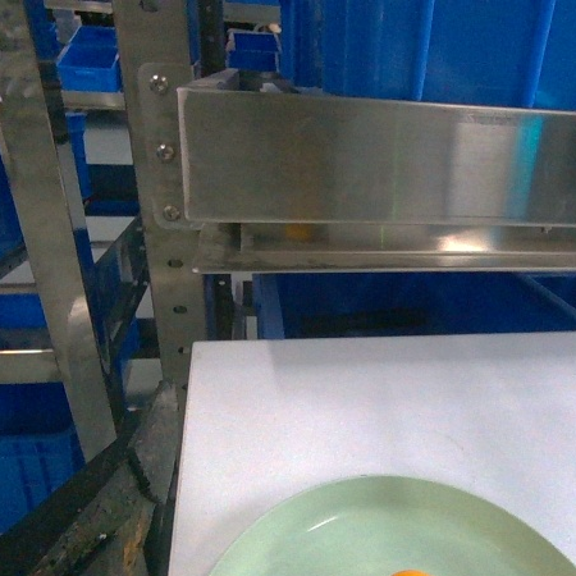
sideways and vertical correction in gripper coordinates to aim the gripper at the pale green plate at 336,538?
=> 0.9 cm to the left / 15.1 cm down.
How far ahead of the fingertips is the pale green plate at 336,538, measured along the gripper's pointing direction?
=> 8.7 cm.
